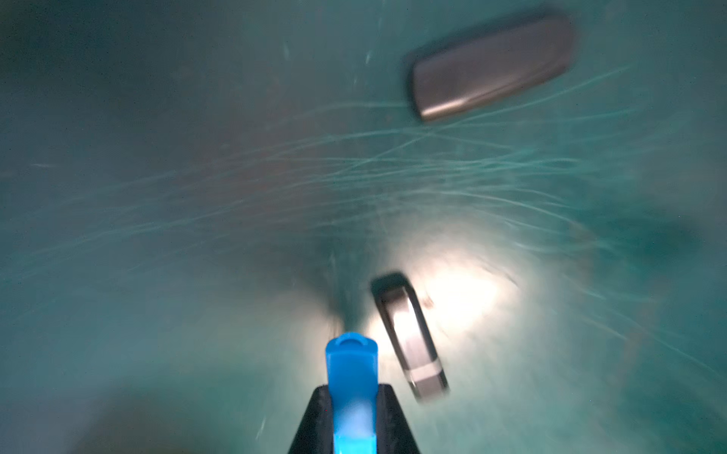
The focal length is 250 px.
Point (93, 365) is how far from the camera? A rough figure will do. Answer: Around 0.13 meters
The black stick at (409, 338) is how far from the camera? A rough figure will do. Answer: Around 0.12 meters
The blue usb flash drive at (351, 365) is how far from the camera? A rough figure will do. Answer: Around 0.08 meters
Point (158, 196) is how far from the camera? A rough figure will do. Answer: Around 0.10 meters
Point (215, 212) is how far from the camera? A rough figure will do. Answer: Around 0.11 meters
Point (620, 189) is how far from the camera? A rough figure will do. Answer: Around 0.10 meters
